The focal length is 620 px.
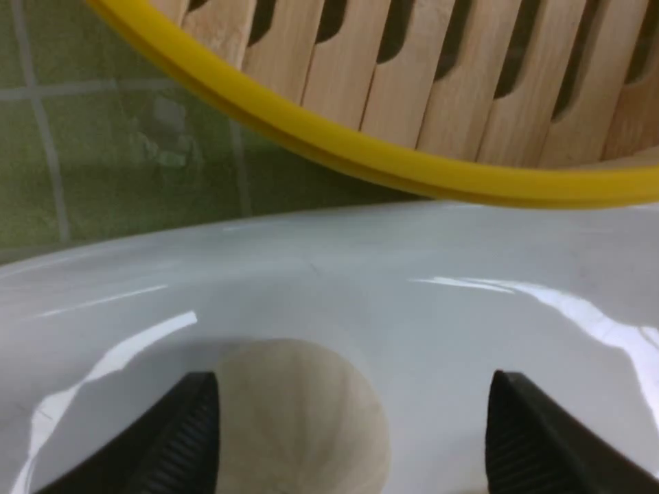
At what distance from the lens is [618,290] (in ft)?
0.539

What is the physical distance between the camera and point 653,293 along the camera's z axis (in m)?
0.177

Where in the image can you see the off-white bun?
(300, 412)

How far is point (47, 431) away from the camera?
0.166m

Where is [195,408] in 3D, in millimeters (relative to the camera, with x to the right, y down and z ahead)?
(-22, 26, 99)

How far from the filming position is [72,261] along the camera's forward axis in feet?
0.463

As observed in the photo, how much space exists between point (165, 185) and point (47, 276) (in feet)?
0.124

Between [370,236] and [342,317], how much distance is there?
0.025 meters

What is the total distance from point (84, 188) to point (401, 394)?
0.101 m

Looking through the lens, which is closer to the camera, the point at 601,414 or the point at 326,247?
the point at 326,247

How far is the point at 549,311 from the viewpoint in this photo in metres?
0.167

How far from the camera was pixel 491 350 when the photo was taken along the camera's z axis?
6.66 inches

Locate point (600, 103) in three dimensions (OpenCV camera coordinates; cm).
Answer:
(6.4, -3.4, 14.8)

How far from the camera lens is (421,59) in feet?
0.468

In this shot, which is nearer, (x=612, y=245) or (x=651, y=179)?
(x=651, y=179)

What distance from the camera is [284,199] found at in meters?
0.167

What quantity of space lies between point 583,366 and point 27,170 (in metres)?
0.158

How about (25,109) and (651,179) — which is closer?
(651,179)
